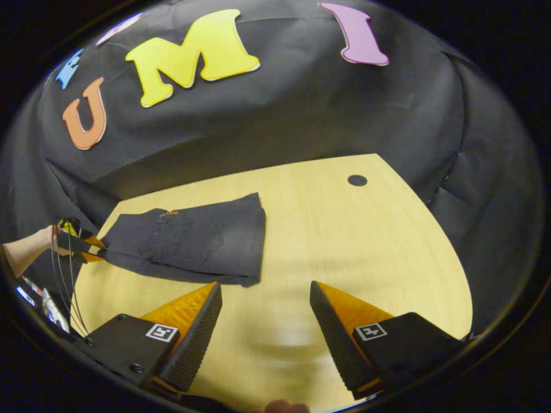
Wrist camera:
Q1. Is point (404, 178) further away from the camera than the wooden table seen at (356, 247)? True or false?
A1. True

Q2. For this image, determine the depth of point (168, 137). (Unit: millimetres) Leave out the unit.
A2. 464

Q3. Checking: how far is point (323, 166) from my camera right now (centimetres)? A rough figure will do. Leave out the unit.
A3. 55

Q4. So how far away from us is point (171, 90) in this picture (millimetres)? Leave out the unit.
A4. 353

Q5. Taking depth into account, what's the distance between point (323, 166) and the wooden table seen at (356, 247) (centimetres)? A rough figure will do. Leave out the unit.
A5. 32

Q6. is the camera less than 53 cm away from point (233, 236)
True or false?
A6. True

